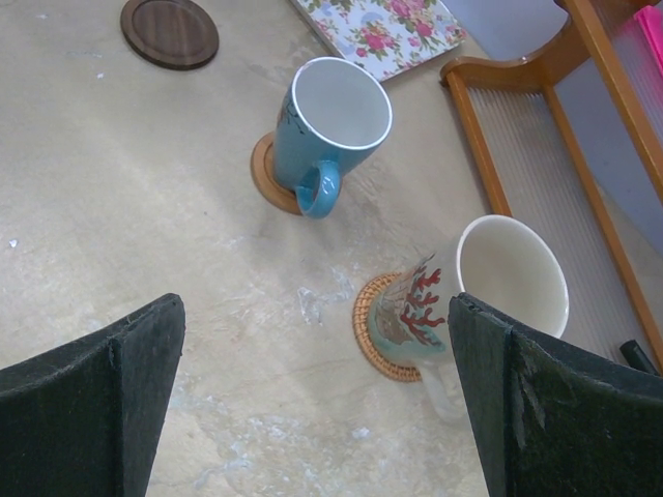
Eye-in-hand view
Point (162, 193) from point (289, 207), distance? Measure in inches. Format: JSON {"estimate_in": 4.3}
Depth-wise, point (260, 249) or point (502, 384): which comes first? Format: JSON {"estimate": "point (502, 384)"}
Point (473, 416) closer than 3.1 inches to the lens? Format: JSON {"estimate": false}
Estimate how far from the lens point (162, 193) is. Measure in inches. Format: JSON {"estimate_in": 14.5}
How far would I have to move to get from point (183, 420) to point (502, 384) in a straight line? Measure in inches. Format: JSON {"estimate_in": 10.6}
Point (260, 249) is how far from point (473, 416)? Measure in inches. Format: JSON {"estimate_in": 11.1}
